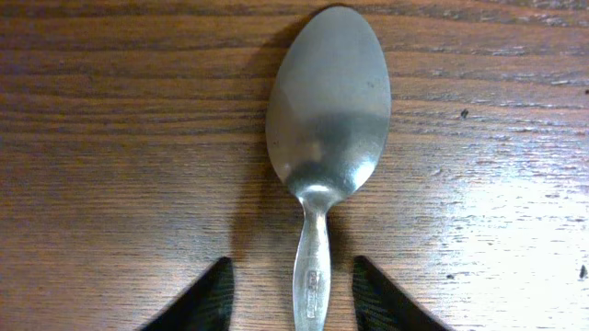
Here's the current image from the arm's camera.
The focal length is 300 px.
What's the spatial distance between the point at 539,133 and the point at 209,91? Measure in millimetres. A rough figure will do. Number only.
89
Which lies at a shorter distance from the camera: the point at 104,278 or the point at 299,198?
point at 299,198
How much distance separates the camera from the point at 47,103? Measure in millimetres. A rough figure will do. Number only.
82
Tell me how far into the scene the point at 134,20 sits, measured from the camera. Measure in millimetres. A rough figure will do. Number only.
73
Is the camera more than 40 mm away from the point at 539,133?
Yep
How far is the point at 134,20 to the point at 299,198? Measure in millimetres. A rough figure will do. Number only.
60
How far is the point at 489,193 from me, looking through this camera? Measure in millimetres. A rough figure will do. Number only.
87
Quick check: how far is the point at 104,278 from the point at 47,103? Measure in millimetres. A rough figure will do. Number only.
63
